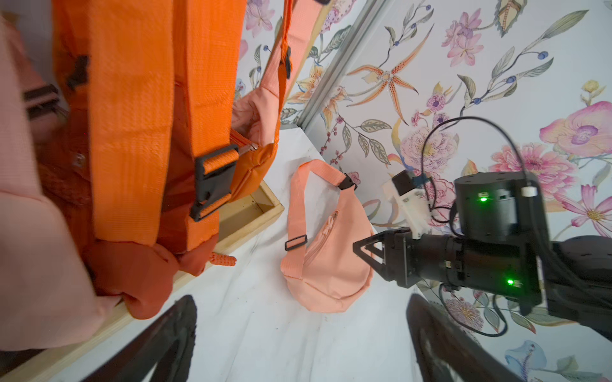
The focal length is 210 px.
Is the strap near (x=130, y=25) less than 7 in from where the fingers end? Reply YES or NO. YES
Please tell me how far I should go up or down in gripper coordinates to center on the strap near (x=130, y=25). 4.1 in up
